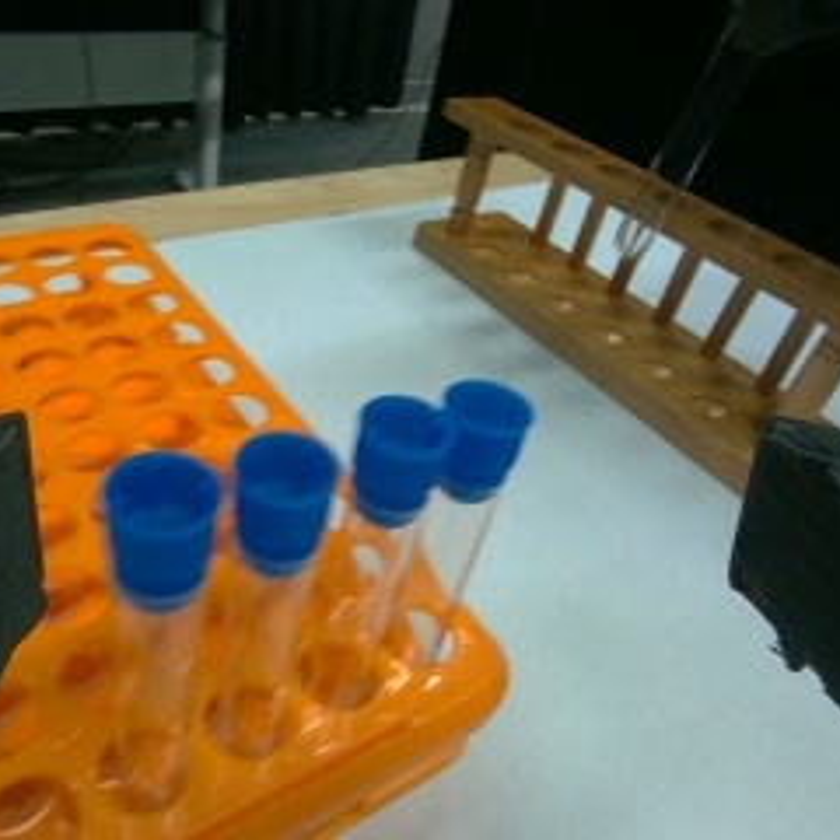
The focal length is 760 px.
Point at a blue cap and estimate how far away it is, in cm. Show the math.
Pixel: (162, 488)
Edges: (161, 453), (161, 610)
Size in the image = 610 - 453 = 157 px
True size ~ 2.2 cm
Depth = focal length * true size / size in the image = 760 * 2.2 / 157 = 10.6 cm
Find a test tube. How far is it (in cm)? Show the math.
Pixel: (285, 467)
Edges: (228, 586), (307, 602)
Size in the image = sqrt((307 - 228)**2 + (602 - 586)**2) = 81 px
True size ~ 1.3 cm
Depth = focal length * true size / size in the image = 760 * 1.3 / 81 = 12.2 cm
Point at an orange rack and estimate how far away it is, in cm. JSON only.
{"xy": [43, 323], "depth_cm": 26.0}
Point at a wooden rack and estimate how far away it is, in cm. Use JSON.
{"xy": [663, 369], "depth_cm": 35.4}
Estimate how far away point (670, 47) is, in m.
1.060
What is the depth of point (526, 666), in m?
0.233
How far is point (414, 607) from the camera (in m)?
0.163
